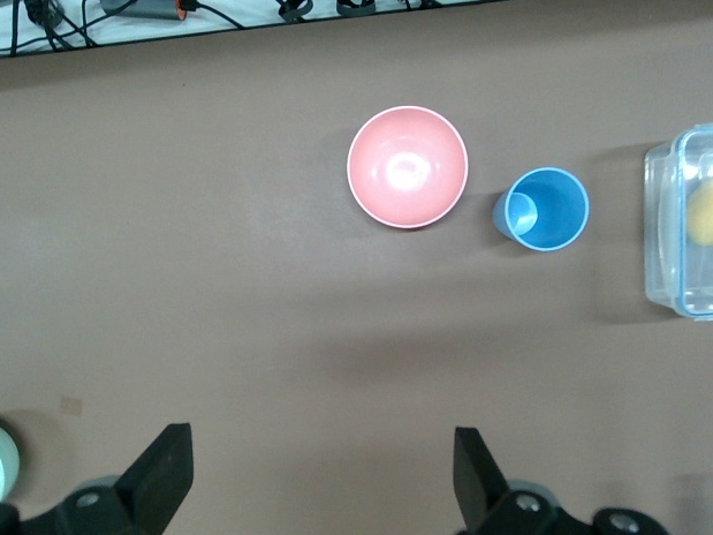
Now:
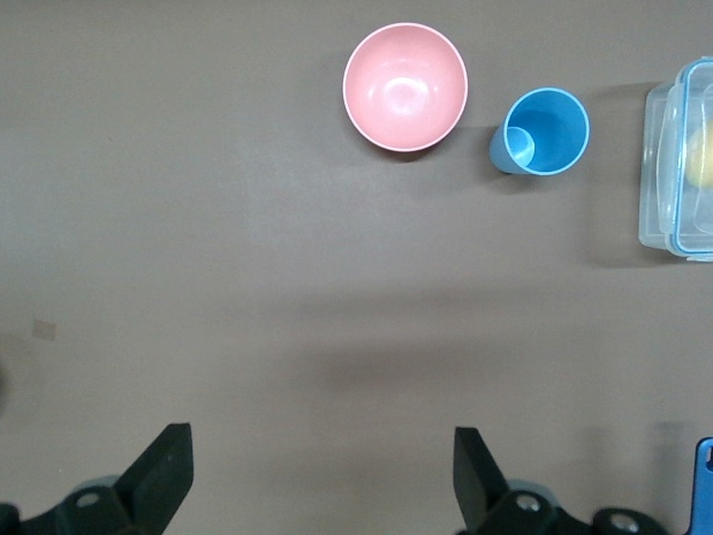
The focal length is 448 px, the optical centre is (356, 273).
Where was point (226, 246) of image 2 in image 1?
[241, 319]
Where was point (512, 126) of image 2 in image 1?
[514, 195]
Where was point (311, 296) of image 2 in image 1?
[326, 365]
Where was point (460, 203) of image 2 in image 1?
[466, 268]
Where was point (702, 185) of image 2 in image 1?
[704, 243]
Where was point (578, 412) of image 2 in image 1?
[595, 467]
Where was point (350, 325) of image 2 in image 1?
[365, 391]
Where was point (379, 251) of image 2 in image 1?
[390, 319]
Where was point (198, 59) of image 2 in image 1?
[208, 143]
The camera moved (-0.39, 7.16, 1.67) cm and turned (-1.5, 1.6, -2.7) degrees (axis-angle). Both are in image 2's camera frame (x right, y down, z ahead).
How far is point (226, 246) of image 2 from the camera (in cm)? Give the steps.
In image 1: (241, 319)
Lens distortion: small
With the camera's turn undone = (241, 319) rotated by (1.5, -1.6, 2.7) degrees = (226, 302)
Disparity in y = 302 - 246 = 56 px
Pixels from centre = 302 - 273 = 29 px
Depth = (focal length * move down - pixels from centre * move ahead) / disparity = (448 * 7.16 - 29 * 1.67) / 56 = (3207.68 - 48.43) / 56 = 3159.25 / 56 = 56.4 cm
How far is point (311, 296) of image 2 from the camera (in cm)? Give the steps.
In image 1: (326, 365)
Lens distortion: small
With the camera's turn undone = (326, 365) rotated by (1.5, -1.6, 2.7) degrees = (310, 351)
Disparity in y = 351 - 296 = 55 px
Pixels from centre = 351 - 273 = 78 px
Depth = (focal length * move down - pixels from centre * move ahead) / disparity = (448 * 7.16 - 78 * 1.67) / 55 = (3207.68 - 130.26) / 55 = 3077.42 / 55 = 56.0 cm
